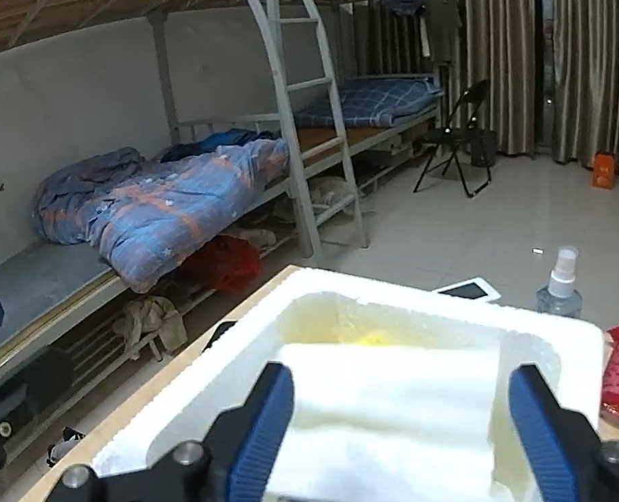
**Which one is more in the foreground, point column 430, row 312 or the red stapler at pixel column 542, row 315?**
This image doesn't seem to have a red stapler in it.

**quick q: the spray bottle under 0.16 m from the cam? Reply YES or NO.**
NO

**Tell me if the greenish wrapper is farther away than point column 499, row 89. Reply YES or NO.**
I can't spot any greenish wrapper.

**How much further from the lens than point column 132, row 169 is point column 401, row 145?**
around 1.2 m

